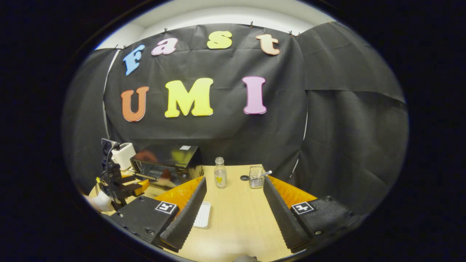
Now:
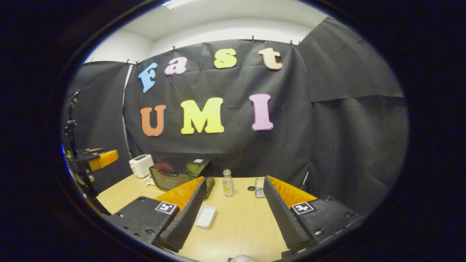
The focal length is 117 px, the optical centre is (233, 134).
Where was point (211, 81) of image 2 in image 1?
[202, 61]
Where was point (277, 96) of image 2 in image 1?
[271, 81]
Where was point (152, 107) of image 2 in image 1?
[134, 90]
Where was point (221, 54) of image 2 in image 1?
[216, 35]
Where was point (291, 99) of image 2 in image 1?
[285, 85]
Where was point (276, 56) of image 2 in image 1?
[273, 43]
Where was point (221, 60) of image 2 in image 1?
[214, 41]
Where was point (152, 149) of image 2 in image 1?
[133, 136]
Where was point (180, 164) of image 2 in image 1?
[165, 152]
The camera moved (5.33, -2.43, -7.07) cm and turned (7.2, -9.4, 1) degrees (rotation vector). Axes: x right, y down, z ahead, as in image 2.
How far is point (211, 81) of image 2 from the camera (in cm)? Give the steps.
Same point in image 1: (202, 61)
Lens distortion: too large to triangulate
Estimated depth ~ 79.3 cm
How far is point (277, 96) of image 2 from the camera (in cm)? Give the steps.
Same point in image 1: (271, 81)
Lens distortion: too large to triangulate
Estimated depth ~ 74.5 cm
